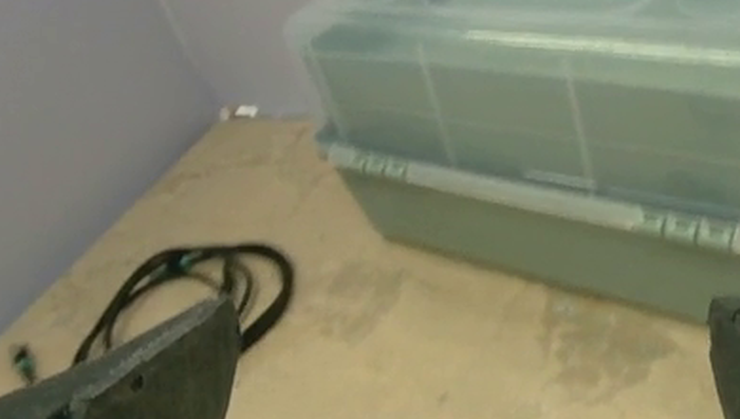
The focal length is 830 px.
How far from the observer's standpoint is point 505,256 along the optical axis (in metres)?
0.612

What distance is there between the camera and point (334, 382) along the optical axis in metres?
0.614

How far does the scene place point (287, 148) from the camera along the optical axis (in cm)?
91.8

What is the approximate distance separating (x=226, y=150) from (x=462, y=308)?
43.5cm

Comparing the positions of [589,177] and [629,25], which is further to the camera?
[589,177]

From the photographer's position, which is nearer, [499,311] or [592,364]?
[592,364]

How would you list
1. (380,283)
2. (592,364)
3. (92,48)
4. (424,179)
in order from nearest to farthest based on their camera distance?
(592,364) → (424,179) → (380,283) → (92,48)

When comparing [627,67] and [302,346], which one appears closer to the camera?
[627,67]

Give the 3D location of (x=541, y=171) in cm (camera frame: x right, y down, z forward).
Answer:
(10.9, -2.4, 51.1)

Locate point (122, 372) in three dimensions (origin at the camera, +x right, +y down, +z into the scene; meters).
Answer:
(-0.031, 0.020, 0.110)

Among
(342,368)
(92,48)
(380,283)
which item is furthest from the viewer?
(92,48)

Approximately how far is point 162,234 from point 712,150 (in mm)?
599

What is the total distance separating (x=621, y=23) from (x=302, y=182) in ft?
1.526

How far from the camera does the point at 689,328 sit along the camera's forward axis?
52.6 centimetres

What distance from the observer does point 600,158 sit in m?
0.470

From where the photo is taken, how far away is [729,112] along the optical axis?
0.393 m

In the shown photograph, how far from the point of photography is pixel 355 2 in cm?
59.8

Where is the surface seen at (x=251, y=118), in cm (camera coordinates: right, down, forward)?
(-13.8, -11.1, 100.7)

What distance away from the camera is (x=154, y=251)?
2.774 feet

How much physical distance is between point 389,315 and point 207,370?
514 mm

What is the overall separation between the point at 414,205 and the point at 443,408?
15.8 cm

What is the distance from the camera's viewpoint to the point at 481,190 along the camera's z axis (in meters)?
0.543

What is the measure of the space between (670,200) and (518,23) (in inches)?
5.41
